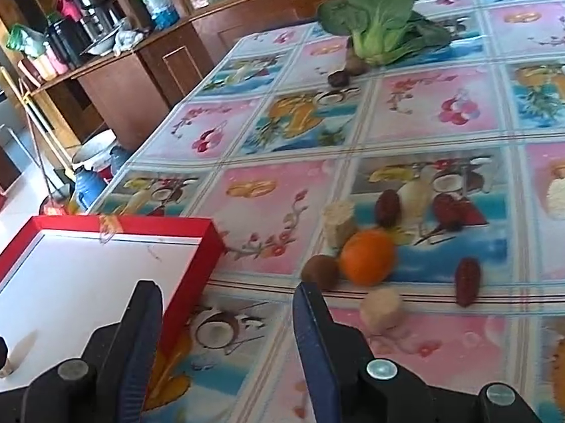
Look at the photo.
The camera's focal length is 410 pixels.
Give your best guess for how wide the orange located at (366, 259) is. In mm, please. 33 mm.
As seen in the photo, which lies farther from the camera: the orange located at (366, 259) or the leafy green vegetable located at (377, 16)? The leafy green vegetable.
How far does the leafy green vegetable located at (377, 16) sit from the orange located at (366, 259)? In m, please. 0.302 m.
